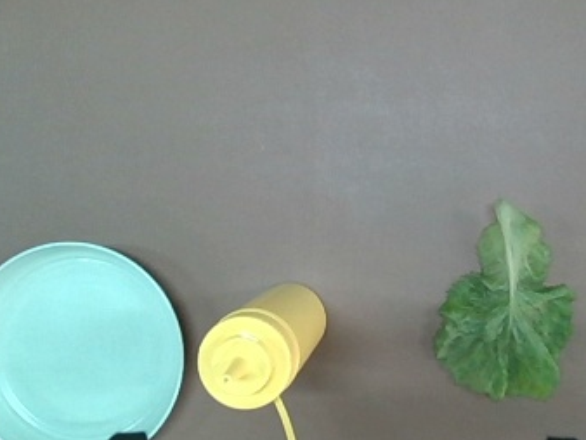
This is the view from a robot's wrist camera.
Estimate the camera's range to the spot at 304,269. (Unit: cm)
60 centimeters.
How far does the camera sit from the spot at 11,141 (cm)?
65 centimeters, roughly.
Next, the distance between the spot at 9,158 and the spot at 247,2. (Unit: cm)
The distance is about 26 centimeters.
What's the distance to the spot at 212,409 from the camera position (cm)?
About 62 centimeters.
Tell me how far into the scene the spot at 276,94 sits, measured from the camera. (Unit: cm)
I'd estimate 60 centimeters.
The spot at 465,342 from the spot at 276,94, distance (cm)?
Roughly 27 centimeters.
